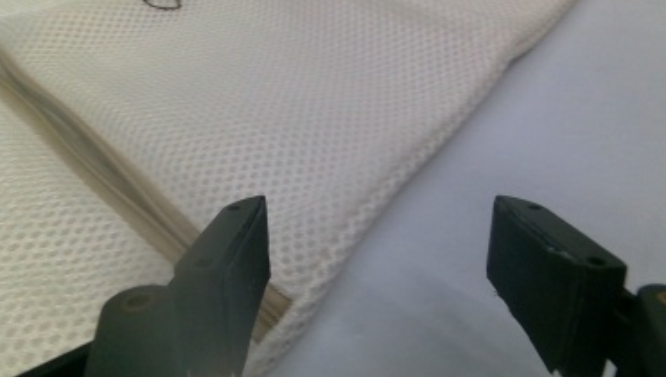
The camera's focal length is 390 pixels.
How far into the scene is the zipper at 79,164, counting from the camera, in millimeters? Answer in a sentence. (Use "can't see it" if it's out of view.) It's about 175 millimeters away.
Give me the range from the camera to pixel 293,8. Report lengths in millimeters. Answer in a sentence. That's 243 millimeters.
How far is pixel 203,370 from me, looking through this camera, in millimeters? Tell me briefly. Approximately 68 millimeters.
